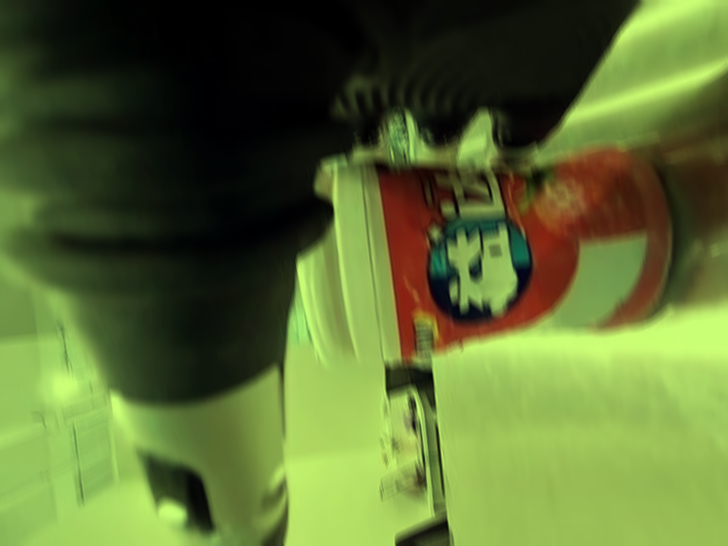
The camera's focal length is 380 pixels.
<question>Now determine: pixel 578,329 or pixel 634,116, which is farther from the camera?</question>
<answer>pixel 634,116</answer>
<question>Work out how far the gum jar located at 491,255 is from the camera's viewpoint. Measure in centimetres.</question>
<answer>~9.6cm</answer>
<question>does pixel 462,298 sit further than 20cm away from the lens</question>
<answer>nope</answer>
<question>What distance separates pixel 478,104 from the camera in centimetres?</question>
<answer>~8.1cm</answer>
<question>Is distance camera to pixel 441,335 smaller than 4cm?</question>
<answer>nope</answer>
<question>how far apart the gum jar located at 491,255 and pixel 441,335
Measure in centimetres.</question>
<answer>~2.4cm</answer>
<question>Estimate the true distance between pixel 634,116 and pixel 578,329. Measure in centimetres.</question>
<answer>~8.0cm</answer>
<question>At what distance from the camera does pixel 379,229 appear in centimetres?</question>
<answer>~9.3cm</answer>
